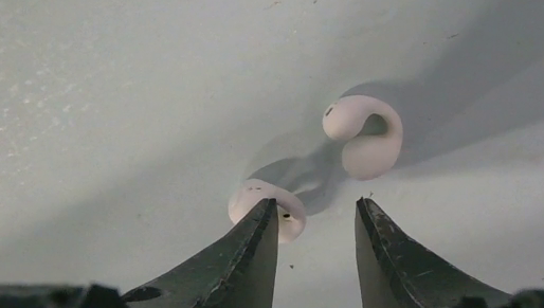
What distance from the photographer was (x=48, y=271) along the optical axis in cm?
19.6

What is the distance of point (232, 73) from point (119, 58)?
3.3cm

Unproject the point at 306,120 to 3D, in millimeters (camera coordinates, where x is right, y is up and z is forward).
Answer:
(11, 11, 145)

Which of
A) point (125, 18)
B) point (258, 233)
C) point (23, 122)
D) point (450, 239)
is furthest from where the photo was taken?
point (450, 239)

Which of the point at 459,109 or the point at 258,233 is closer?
the point at 258,233

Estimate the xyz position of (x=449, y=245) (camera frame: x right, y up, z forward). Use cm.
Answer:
(7.1, -3.6, 17.5)

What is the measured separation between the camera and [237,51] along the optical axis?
5.22 inches

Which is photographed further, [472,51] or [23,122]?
[23,122]

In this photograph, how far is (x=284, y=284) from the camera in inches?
7.64

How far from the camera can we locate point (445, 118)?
5.56 inches

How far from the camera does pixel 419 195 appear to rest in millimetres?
161

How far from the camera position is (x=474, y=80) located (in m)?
0.13

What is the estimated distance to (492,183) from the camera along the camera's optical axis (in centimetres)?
15.6

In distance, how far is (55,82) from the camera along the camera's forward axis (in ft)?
0.47

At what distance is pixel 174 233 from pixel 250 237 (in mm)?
80

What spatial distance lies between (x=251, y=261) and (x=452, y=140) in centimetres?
8.7

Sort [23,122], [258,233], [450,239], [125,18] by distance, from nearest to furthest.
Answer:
[258,233]
[125,18]
[23,122]
[450,239]

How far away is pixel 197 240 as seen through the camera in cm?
18.1

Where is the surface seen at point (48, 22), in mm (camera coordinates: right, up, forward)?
(-61, 36, 131)

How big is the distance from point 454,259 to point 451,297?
0.12 metres

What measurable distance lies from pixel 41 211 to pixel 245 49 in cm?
10.2

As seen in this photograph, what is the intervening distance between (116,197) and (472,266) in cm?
14.3
